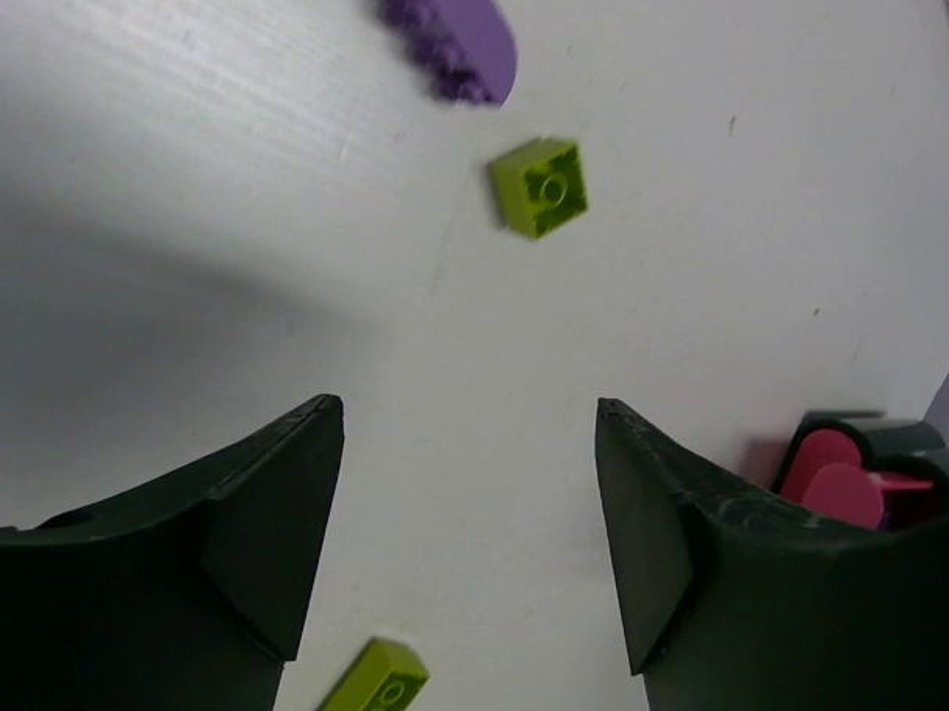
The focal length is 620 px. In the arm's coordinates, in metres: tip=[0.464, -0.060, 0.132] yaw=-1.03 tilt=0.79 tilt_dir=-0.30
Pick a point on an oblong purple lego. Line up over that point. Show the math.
Oblong purple lego: at (446, 32)
Going straight down, the gripper lands at: (300, 297)
Error right in the image ≈ 0.047 m
Error up in the image ≈ 0.091 m
Image right, in the arm's axes = (cos(yaw), sin(yaw)) = (cos(-1.03), sin(-1.03)) = (0.515, -0.857)
Image up, in the arm's axes = (-sin(yaw), cos(yaw)) = (0.857, 0.515)
Move = error right × image right + error up × image up = 0.047 × (0.515, -0.857) + 0.091 × (0.857, 0.515) = (0.102, 0.007) m
Target = tip + move = (0.464, -0.060) + (0.102, 0.007) = (0.566, -0.053) m
Length of the move = √(0.102² + 0.007²) = 0.102 m
Lined up to begin with (within 0.02 m)? 0.102 ≥ 0.02, so no
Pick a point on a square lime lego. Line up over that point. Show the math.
Square lime lego: at (540, 188)
Going straight down, the gripper lands at: (300, 297)
Error right in the image ≈ 0.096 m
Error up in the image ≈ 0.035 m
Image right, in the arm's axes = (cos(yaw), sin(yaw)) = (cos(-1.03), sin(-1.03)) = (0.515, -0.857)
Image up, in the arm's axes = (-sin(yaw), cos(yaw)) = (0.857, 0.515)
Move = error right × image right + error up × image up = 0.096 × (0.515, -0.857) + 0.035 × (0.857, 0.515) = (0.079, -0.064) m
Target = tip + move = (0.464, -0.060) + (0.079, -0.064) = (0.543, -0.124) m
Length of the move = √(0.079² + (-0.064)²) = 0.102 m
Lined up to begin with (within 0.02 m)? 0.102 ≥ 0.02, so no
